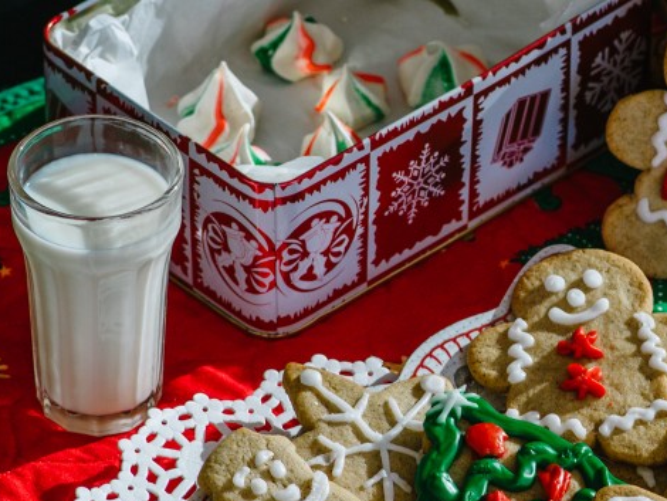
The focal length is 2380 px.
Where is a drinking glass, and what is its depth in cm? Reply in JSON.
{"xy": [95, 264], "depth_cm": 83.8}
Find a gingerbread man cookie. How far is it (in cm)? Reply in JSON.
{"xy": [593, 355], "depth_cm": 90.0}
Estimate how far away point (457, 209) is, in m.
0.975
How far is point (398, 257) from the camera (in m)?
0.963
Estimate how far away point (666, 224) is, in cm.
97.2
